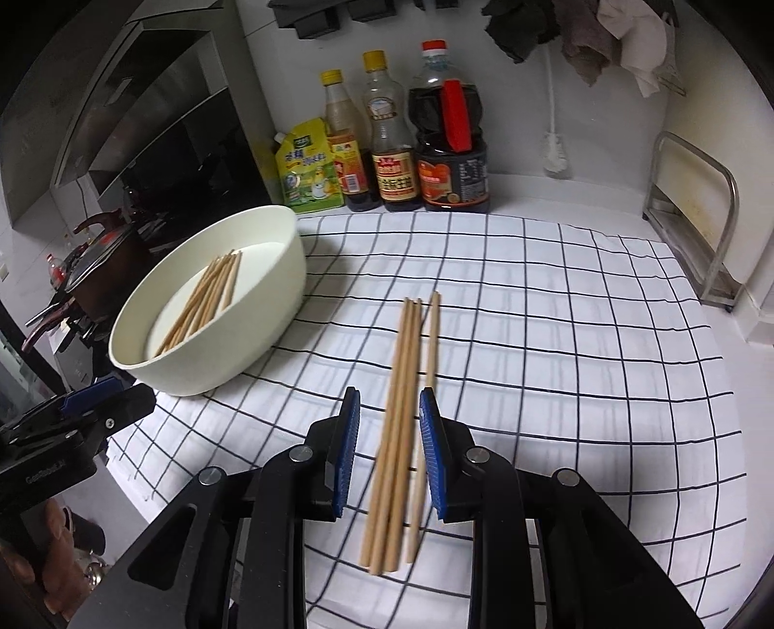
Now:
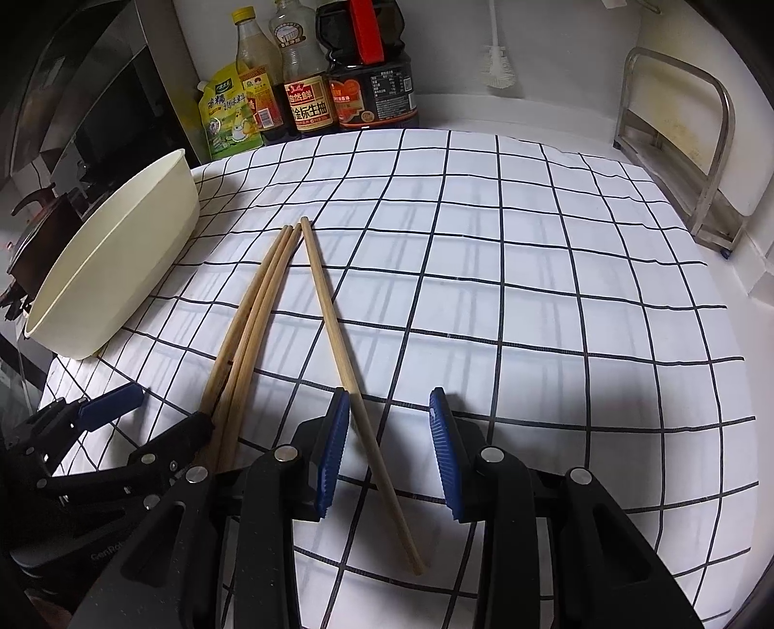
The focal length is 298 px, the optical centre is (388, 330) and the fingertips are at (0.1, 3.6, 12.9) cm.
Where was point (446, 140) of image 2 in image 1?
[522, 228]
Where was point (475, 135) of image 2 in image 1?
[543, 224]
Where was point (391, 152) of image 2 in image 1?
[480, 237]
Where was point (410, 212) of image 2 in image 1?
[507, 296]
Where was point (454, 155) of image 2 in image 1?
[531, 244]
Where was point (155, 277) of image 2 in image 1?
[281, 328]
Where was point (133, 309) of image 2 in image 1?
[256, 357]
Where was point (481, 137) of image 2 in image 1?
[548, 226]
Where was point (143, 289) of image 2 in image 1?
[272, 338]
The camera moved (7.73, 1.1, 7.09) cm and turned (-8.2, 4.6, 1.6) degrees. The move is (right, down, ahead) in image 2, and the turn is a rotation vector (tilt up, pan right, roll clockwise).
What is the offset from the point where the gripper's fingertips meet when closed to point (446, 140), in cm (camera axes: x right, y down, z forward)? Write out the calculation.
Match in image 1: (522, 228)
Lens distortion: too large to triangulate
Estimated depth ≈ 24.3 cm
Right of the camera ≈ 5.6 cm
Down from the camera ≈ -18.5 cm
From the fingertips = (right, down, depth) - fingertips = (5.6, -18.5, 24.3) - (0.1, 3.6, 12.9) = (5.5, -22.1, 11.4) cm
Would closing now pinch that exact spot? no
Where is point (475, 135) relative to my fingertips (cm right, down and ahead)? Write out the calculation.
Match in image 1: (543, 224)
Lens distortion: too large to triangulate
Estimated depth ≈ 24.0 cm
Right of the camera ≈ 8.6 cm
Down from the camera ≈ -19.4 cm
From the fingertips = (right, down, depth) - fingertips = (8.6, -19.4, 24.0) - (0.1, 3.6, 12.9) = (8.5, -23.0, 11.1) cm
Would closing now pinch that exact spot? no
